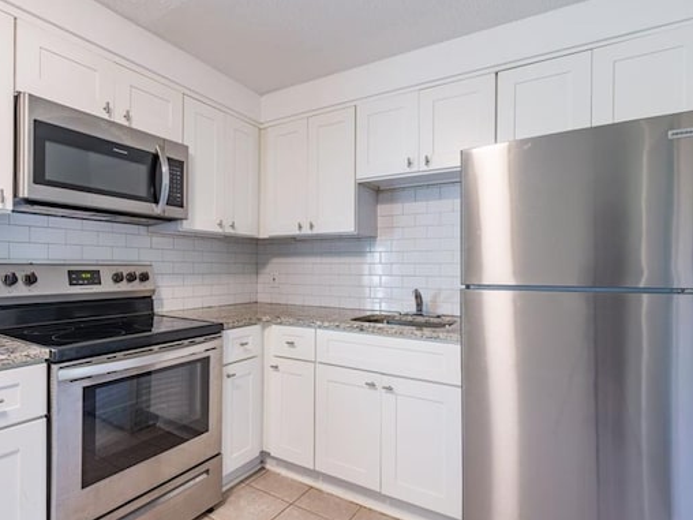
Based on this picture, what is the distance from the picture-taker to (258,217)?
2.79 meters

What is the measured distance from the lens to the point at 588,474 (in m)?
1.25

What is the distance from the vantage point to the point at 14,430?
127cm

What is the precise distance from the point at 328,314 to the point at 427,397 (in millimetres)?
817

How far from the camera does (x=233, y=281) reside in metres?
2.97

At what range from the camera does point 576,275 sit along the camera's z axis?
1.29 metres

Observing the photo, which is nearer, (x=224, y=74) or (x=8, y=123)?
(x=8, y=123)

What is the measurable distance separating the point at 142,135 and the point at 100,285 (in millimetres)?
794

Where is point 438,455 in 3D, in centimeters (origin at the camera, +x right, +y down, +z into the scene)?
(42, 90, 188)

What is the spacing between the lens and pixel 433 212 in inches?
100

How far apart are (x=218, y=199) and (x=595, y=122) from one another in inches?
78.2

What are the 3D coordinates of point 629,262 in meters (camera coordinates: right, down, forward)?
(0.81, 0.01, 1.23)

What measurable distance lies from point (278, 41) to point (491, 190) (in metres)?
1.46

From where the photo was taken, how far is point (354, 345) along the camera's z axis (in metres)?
2.11

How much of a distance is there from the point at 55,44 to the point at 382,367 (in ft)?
6.74

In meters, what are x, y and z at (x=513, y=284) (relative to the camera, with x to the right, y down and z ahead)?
(0.54, 0.08, 1.37)

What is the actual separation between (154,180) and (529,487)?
2.05 meters

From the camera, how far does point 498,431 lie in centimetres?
138

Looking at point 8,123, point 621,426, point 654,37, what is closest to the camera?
point 621,426

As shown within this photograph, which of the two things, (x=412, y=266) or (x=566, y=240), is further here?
(x=412, y=266)

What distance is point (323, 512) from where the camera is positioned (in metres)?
2.03

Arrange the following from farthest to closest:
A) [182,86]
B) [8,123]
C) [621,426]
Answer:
[182,86] > [8,123] > [621,426]
